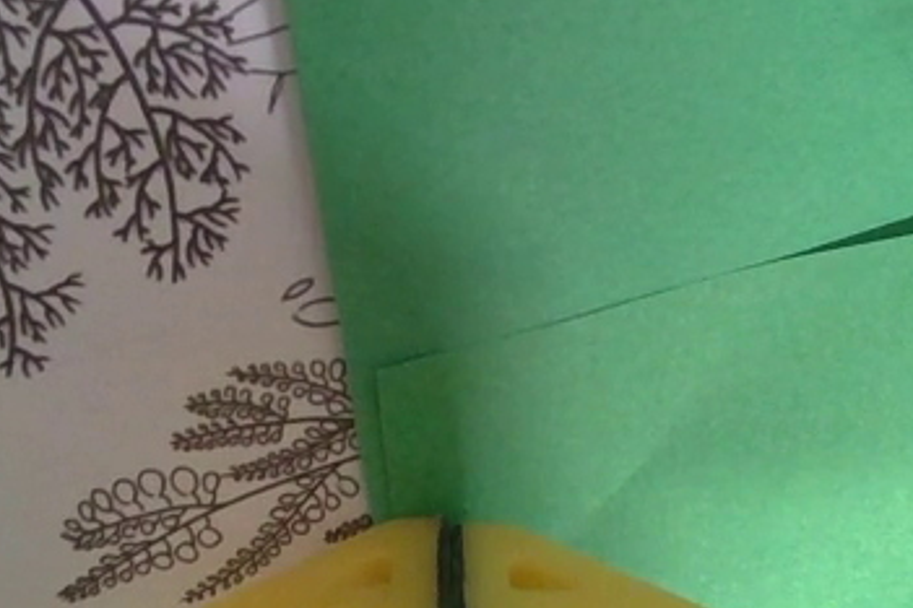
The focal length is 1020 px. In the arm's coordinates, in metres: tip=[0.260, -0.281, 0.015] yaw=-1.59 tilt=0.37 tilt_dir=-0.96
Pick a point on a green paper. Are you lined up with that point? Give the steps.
Green paper: at (794, 437)
Going straight down, the gripper lands at: (443, 564)
Gap right in the image ≈ 0.037 m
Gap up in the image ≈ 0.008 m
Image right, in the arm's axes = (cos(yaw), sin(yaw)) = (cos(-1.59), sin(-1.59)) = (-0.019, -1.000)
Image up, in the arm's axes = (-sin(yaw), cos(yaw)) = (1.000, -0.019)
Move = gap right · image right + gap up · image up = 0.037 · (-0.019, -1.000) + 0.008 · (1.000, -0.019) = (0.007, -0.037) m
Target = tip + move = (0.260, -0.281) + (0.007, -0.037) = (0.267, -0.318) m
Length of the move = √(0.007² + (-0.037)²) = 0.038 m
Lined up (within 0.02 m)? 0.038 ≥ 0.02, so no
